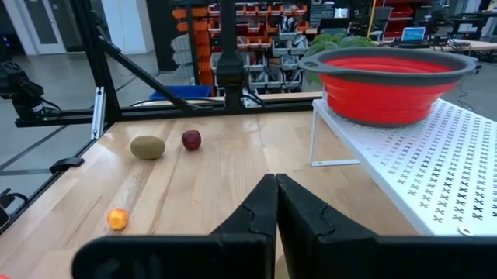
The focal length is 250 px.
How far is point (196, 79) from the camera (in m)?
2.87
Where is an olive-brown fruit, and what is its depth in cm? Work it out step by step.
Location: (147, 144)
Edges: (147, 136), (147, 159)
Size in the image = 159 - 136 = 23 px
Real size ~ 5.0 cm
Distance = focal length * real size / size in the image = 250 * 5.0 / 23 = 54.3 cm
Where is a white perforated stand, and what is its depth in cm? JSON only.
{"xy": [429, 160], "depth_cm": 26.6}
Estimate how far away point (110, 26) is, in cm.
495.7
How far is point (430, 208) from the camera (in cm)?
20.2
